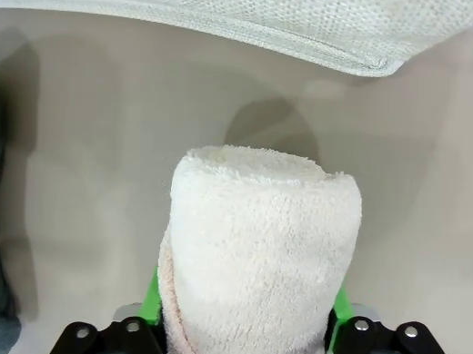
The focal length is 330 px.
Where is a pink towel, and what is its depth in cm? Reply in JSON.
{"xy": [256, 261], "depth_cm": 9.0}
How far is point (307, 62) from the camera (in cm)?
14.4
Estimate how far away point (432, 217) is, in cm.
16.1
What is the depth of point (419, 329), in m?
0.09
